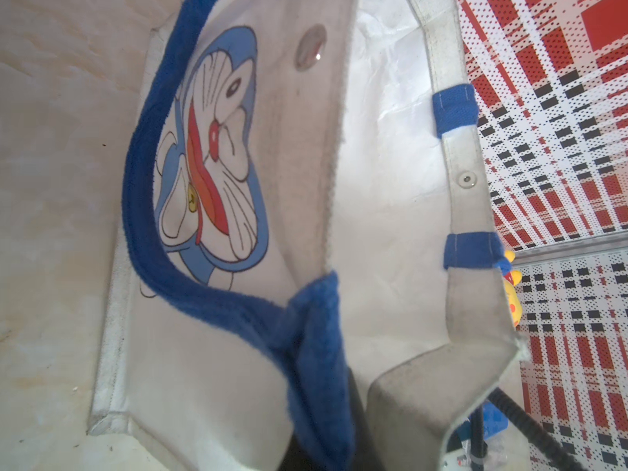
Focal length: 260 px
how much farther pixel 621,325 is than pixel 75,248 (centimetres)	38.6
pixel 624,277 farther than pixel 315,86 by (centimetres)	54.8
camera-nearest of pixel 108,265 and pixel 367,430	pixel 367,430
